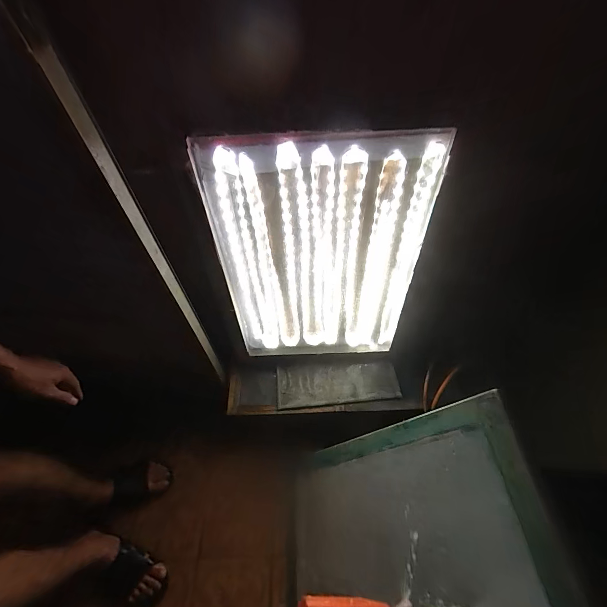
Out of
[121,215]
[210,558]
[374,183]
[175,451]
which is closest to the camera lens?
[121,215]

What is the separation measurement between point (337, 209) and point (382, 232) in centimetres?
11.1

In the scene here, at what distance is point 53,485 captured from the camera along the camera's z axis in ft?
2.09

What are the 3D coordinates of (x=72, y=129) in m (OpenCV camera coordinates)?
(-0.272, -0.205, 0.350)

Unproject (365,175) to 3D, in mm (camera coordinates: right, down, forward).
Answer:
(116, -237, 552)

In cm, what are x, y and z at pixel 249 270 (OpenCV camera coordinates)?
(-12.7, -7.8, 70.3)

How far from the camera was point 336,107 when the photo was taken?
1.313 ft

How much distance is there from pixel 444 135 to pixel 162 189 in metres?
0.51

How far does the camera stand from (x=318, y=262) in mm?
696

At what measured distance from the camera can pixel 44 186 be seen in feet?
1.34

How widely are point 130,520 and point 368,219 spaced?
1015mm

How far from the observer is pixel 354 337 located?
0.92 meters

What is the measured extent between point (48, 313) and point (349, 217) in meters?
0.74

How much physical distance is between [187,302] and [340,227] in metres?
0.37

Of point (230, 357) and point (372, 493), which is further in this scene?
point (230, 357)

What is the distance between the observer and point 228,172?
542mm

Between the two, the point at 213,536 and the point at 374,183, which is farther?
the point at 213,536

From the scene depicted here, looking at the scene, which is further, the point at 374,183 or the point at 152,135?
the point at 374,183

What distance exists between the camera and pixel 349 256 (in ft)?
2.22

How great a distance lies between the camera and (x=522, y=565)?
1.348 feet

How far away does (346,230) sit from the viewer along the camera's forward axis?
2.067 feet

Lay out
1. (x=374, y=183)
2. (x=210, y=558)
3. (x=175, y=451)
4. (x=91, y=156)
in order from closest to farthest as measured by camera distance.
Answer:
1. (x=91, y=156)
2. (x=374, y=183)
3. (x=210, y=558)
4. (x=175, y=451)

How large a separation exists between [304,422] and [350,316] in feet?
1.25
